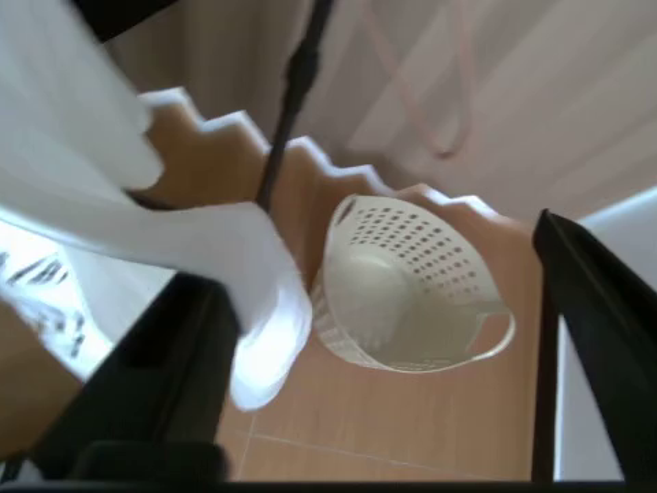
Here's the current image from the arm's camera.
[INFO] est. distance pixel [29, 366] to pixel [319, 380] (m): 0.7
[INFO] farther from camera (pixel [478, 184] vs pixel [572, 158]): pixel [478, 184]
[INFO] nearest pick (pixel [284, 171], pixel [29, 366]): pixel [29, 366]
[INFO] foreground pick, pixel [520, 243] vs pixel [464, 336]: pixel [464, 336]
